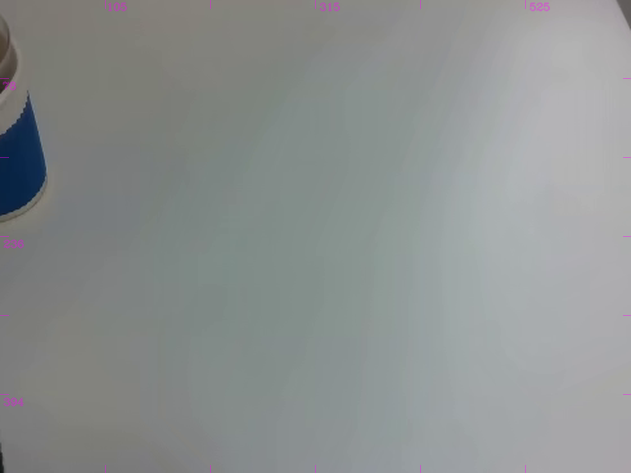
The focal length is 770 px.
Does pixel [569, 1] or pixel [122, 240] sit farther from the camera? Pixel [569, 1].
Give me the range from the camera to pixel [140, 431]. Approximately 0.344 m.
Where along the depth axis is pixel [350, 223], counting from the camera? Approximately 0.422 m.
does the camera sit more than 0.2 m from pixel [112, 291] Yep.
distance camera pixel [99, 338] Approximately 0.372 m.
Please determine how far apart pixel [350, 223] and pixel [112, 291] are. Approximately 0.130 m.
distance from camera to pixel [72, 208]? Approximately 0.421 m.
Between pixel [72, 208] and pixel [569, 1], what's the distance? Approximately 0.369 m.
